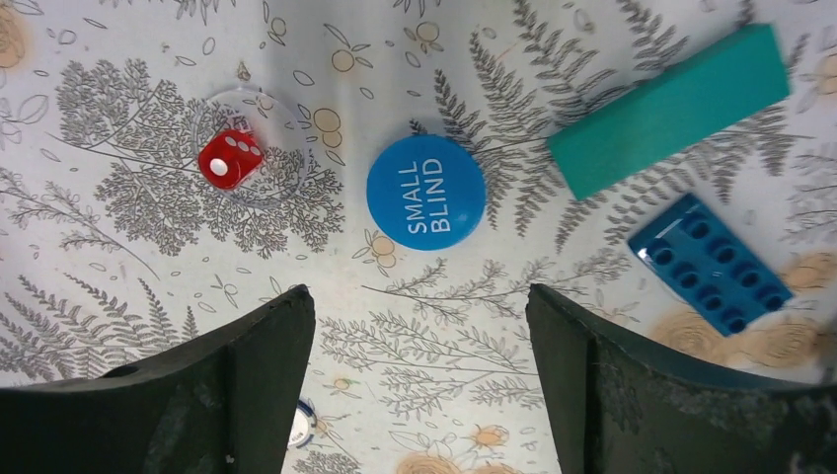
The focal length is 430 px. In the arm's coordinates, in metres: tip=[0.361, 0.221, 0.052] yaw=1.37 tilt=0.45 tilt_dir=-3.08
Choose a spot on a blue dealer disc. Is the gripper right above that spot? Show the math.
Blue dealer disc: at (425, 193)
Spot straight below the gripper: (432, 243)
Gap right in the image ≈ -0.003 m
Gap up in the image ≈ 0.023 m
Image right, in the arm's axes = (cos(yaw), sin(yaw)) = (cos(1.37), sin(1.37)) = (0.199, 0.980)
Image up, in the arm's axes = (-sin(yaw), cos(yaw)) = (-0.980, 0.199)
Move = gap right * image right + gap up * image up = -0.003 * (0.199, 0.980) + 0.023 * (-0.980, 0.199) = (-0.023, 0.002) m
Goal = tip + move = (0.361, 0.221) + (-0.023, 0.002) = (0.338, 0.223) m
Distance to move = sqrt((-0.023)^2 + 0.002^2) = 0.023 m
Lined up (within 0.02 m)? 0.023 >= 0.02, so no
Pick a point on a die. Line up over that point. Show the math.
Die: at (229, 157)
Spot straight below the gripper: (432, 243)
Gap right in the image ≈ -0.076 m
Gap up in the image ≈ 0.041 m
Image right, in the arm's axes = (cos(yaw), sin(yaw)) = (cos(1.37), sin(1.37)) = (0.199, 0.980)
Image up, in the arm's axes = (-sin(yaw), cos(yaw)) = (-0.980, 0.199)
Move = gap right * image right + gap up * image up = -0.076 * (0.199, 0.980) + 0.041 * (-0.980, 0.199) = (-0.055, -0.066) m
Goal = tip + move = (0.361, 0.221) + (-0.055, -0.066) = (0.306, 0.155) m
Distance to move = sqrt((-0.055)^2 + (-0.066)^2) = 0.086 m
Lined up before moving (within 0.02 m)? 0.086 >= 0.02, so no
